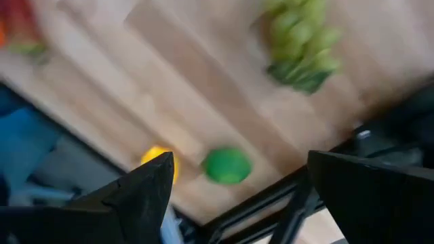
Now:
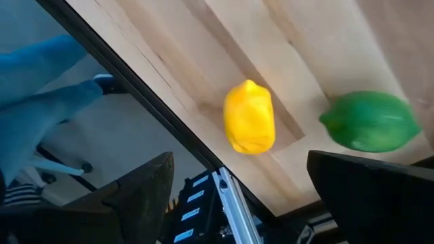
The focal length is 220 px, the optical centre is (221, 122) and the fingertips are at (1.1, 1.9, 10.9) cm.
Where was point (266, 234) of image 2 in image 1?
[194, 240]
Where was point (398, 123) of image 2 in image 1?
[238, 168]
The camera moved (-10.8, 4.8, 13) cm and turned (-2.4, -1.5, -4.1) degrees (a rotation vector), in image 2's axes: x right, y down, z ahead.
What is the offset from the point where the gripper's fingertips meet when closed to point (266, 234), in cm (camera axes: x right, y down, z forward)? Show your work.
Same point in image 1: (194, 240)
Lens distortion: small
With the camera's turn undone = (194, 240) rotated by (2.4, 1.5, 4.1) degrees = (192, 226)
Disparity in x = 192 - 266 = -74 px
Pixels from centre = 192 - 221 = -29 px
Depth = (focal length * move right - pixels from centre * move ahead) / disparity = (220 * (-10.8) - (-29) * 13) / (-74) = (-2376 - (-377)) / (-74) = -1999 / (-74) = 27.0 cm
Right of the camera ≈ 5.6 cm
Down from the camera ≈ 13.9 cm
Offset = (right, down, depth) - fingertips = (5.6, 13.9, 27.0) - (1.1, 1.9, 10.9) = (4.5, 12.0, 16.1) cm
Would the fingertips close on that exact spot? no
